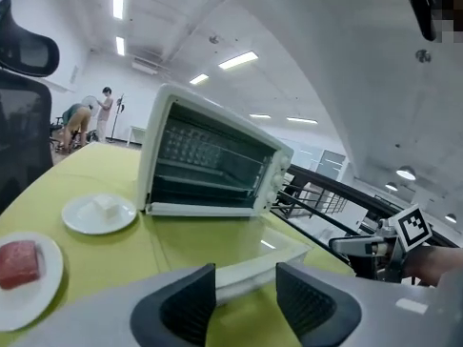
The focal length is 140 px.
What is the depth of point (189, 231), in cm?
30.5
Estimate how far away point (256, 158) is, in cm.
47.1
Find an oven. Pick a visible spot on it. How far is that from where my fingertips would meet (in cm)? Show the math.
Where the fingertips would meet: pixel (259, 261), depth: about 11.0 cm
Oven: pixel (212, 163), depth: about 59.1 cm
Forward = object depth - fingertip depth = 59.1 - 11.0 = 48.1 cm
Right of the fingertips: about -16.2 cm
Down from the fingertips: about -18.6 cm
Total distance = sqrt(forward^2 + right^2 + down^2) = sqrt(48.1^2 + (-16.2)^2 + (-18.6)^2) = 54.1 cm
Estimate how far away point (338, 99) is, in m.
1.745
